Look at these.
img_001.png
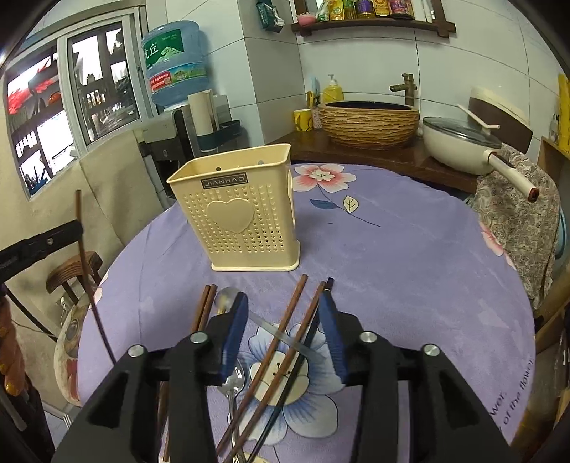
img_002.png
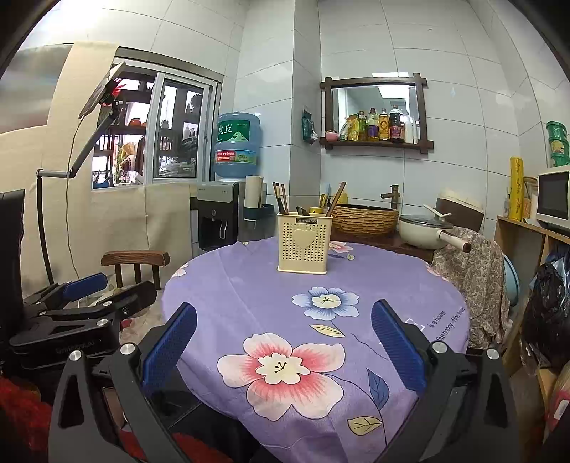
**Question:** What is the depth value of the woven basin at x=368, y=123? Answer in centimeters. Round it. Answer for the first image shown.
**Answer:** About 56 centimetres.

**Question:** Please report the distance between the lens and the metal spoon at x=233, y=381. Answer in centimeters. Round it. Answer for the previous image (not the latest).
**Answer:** It's roughly 19 centimetres from the lens.

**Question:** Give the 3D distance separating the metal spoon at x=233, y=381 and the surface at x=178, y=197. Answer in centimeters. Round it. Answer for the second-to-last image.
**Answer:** They're about 22 centimetres apart.

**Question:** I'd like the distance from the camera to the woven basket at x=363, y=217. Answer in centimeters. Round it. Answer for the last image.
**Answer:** 100 centimetres.

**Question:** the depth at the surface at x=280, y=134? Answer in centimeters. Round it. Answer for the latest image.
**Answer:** I'd estimate 119 centimetres.

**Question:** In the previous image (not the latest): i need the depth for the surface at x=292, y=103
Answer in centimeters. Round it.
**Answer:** It's 92 centimetres away.

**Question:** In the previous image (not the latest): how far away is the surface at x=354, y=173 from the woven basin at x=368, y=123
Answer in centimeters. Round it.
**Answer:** Estimated: 22 centimetres.

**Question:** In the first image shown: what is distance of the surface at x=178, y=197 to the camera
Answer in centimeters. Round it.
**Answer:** 24 centimetres or so.

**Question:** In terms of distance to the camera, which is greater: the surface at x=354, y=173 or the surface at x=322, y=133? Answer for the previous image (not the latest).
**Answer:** My answer is the surface at x=322, y=133.

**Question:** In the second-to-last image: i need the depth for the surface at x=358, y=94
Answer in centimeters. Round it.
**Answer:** I'd estimate 85 centimetres.

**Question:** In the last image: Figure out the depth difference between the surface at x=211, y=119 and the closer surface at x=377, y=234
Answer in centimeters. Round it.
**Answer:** About 22 centimetres further away.

